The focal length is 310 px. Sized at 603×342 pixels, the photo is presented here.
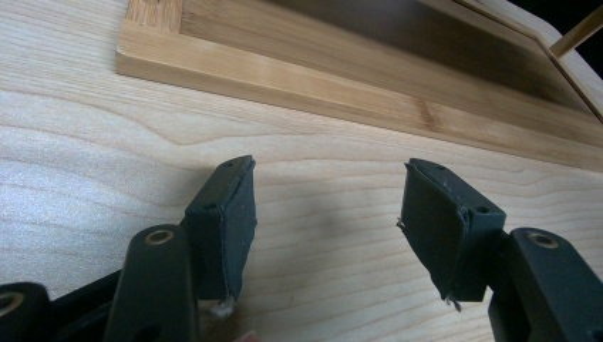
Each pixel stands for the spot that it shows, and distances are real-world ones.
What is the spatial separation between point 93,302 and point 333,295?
71 millimetres

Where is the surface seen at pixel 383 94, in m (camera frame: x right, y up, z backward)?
(0.044, 0.041, -0.166)

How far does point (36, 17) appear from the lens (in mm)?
115

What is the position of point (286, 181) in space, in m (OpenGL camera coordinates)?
(-0.006, -0.004, -0.124)

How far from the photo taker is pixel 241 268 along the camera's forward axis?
83mm

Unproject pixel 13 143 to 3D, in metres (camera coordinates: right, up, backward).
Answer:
(-0.084, 0.008, -0.089)

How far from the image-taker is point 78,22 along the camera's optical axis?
0.400 feet

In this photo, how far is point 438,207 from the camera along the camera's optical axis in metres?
0.082

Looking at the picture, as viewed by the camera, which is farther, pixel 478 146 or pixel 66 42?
pixel 478 146

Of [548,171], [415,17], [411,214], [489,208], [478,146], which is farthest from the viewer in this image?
[415,17]

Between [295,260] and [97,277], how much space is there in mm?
58

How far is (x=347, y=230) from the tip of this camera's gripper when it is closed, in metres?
0.021

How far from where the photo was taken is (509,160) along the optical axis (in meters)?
0.213

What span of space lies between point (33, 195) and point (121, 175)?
0.86 inches

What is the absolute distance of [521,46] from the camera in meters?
0.361

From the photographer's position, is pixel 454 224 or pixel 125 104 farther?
pixel 125 104

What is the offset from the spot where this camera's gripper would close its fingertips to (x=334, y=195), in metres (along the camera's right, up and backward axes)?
(0.004, -0.003, -0.016)

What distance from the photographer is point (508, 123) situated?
0.232m

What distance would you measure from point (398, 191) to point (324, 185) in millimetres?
41

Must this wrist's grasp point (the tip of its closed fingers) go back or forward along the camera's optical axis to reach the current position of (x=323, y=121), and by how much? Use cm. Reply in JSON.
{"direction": "forward", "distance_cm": 3.8}

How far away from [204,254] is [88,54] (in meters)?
0.098

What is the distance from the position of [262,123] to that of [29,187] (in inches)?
3.18

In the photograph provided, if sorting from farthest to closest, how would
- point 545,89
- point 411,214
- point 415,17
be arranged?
point 545,89 > point 415,17 > point 411,214

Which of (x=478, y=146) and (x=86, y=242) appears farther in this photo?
(x=478, y=146)

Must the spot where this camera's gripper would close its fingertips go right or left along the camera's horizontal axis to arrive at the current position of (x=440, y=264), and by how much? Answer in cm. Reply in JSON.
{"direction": "right", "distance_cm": 2.7}

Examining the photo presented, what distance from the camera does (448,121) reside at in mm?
183

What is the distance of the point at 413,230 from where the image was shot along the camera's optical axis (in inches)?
3.76
